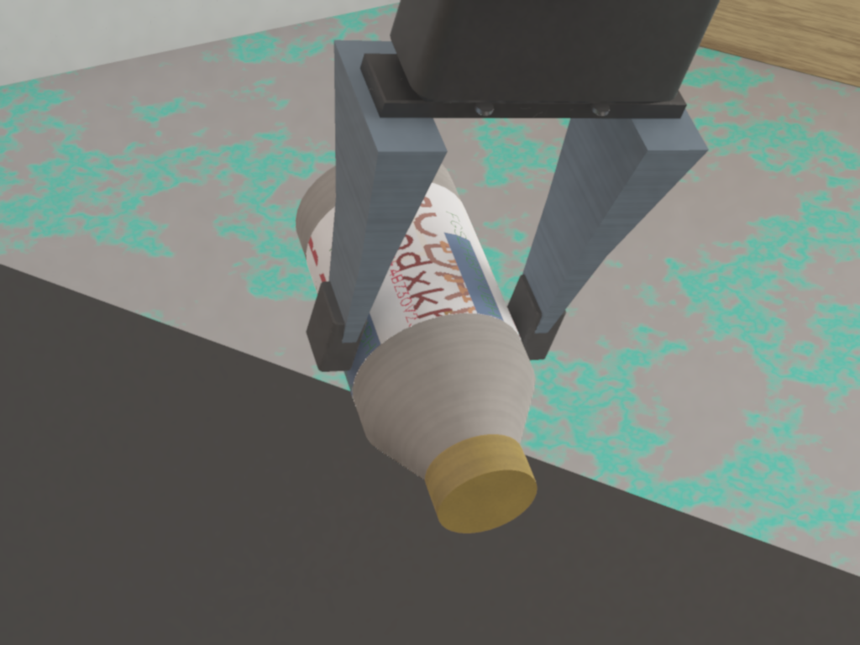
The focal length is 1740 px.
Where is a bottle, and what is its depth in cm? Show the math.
Position in the image: (438, 361)
Edge pixels: (352, 395), (514, 326)
Apparent size = sqrt((514 - 352)**2 + (395 - 326)**2) = 176 px
Real size ~ 5.3 cm
Distance = focal length * real size / apparent size = 1740 * 5.3 / 176 = 52.4 cm
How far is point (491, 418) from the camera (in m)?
0.503
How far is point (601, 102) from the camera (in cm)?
46.0
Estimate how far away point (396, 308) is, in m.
0.516
